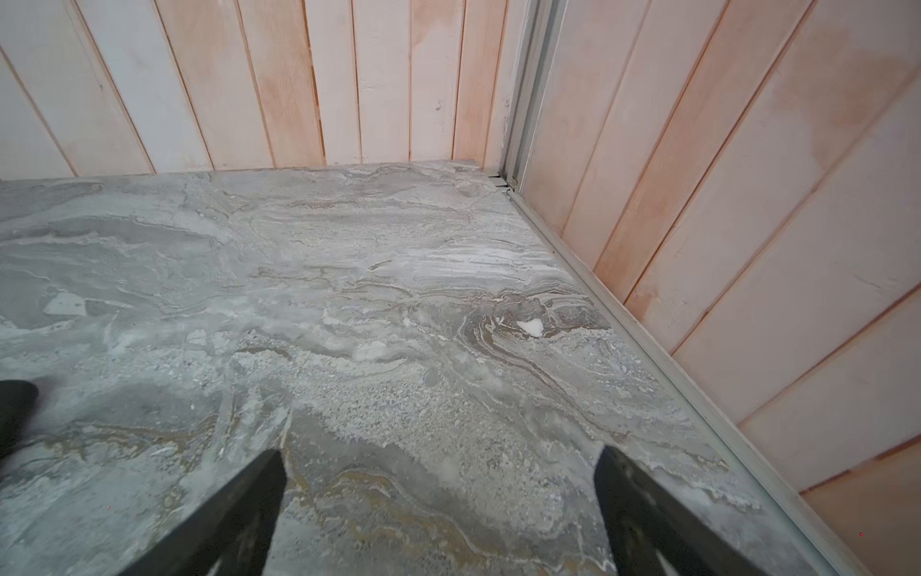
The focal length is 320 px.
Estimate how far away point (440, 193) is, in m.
0.429
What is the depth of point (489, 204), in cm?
41.8
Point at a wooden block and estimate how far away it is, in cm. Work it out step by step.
Location: (203, 25)
Opposite edges: (187, 90), (252, 73)
Size in the image = √((252 - 187)² + (90 - 73)²) = 67 px
Real size ≈ 7.5 cm
Distance = focal length × real size / size in the image = 320 × 7.5 / 67 = 35.8 cm
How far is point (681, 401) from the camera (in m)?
0.238
